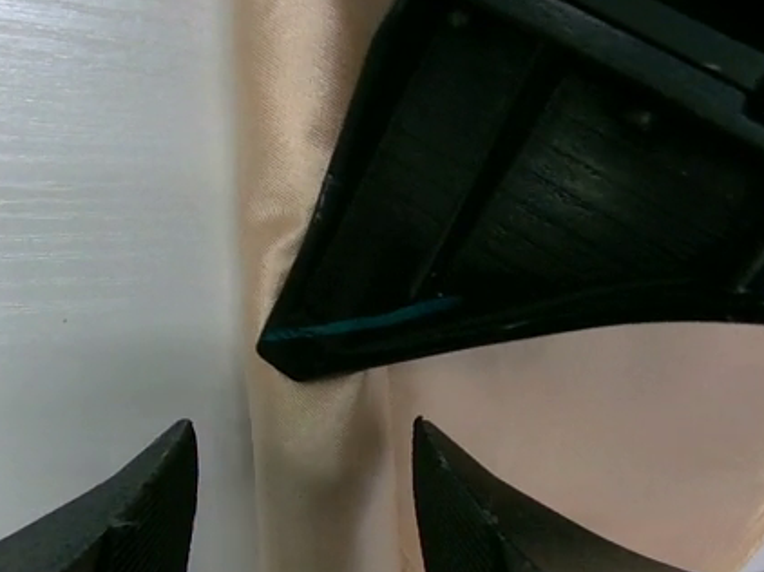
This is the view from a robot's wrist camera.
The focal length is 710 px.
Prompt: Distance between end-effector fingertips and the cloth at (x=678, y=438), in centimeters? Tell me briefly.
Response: The cloth at (x=678, y=438) sits 13.9 centimeters from the gripper's fingertips.

